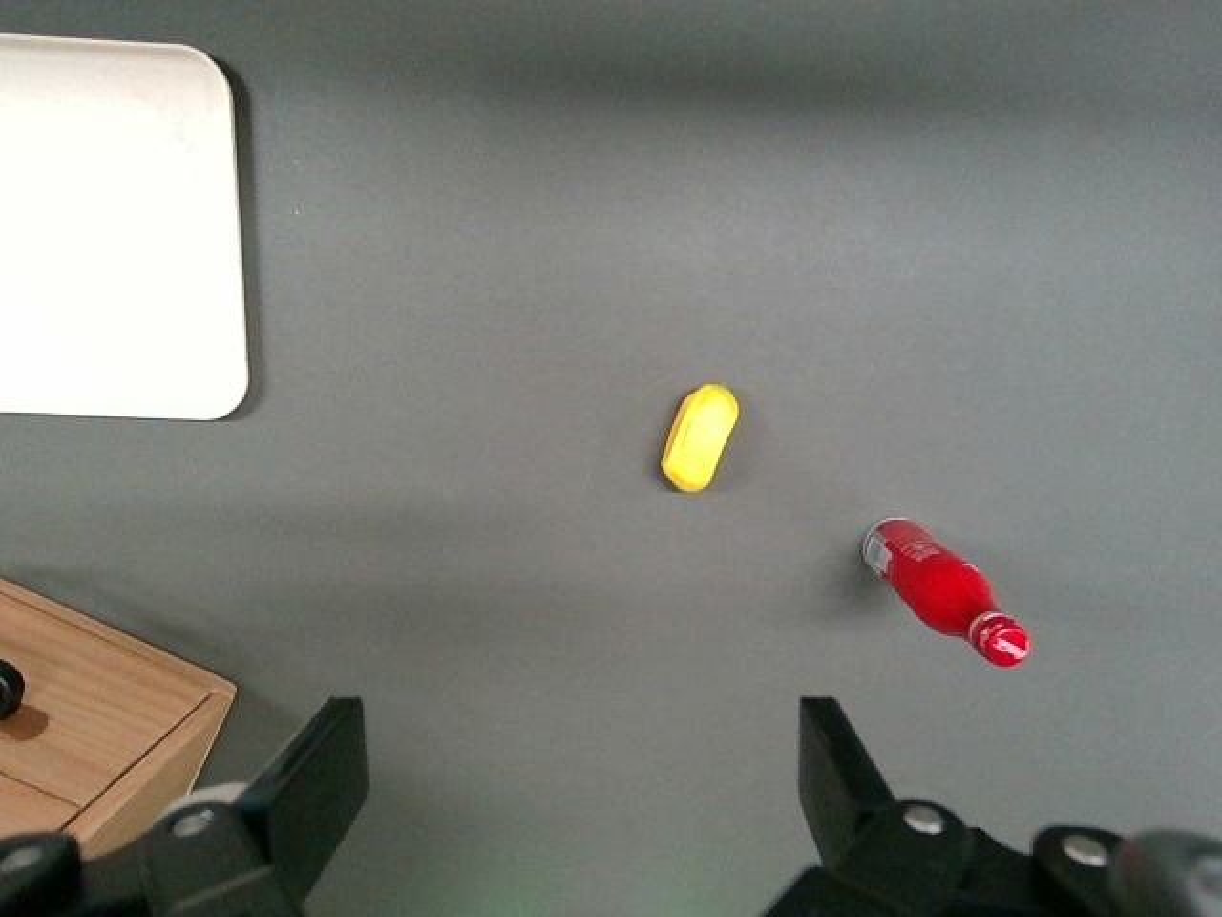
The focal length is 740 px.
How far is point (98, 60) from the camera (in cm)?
52.0
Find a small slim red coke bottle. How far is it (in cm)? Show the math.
Pixel: (948, 593)
Opposite edges: (921, 619), (972, 568)
Apparent size = √((972 − 921)² + (619 − 568)²) = 72 px
Physical size ≈ 4.8 cm
Distance = focal length × physical size / apparent size = 740 × 4.8 / 72 = 49.3 cm
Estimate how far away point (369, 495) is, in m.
0.59
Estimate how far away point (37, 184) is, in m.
0.53
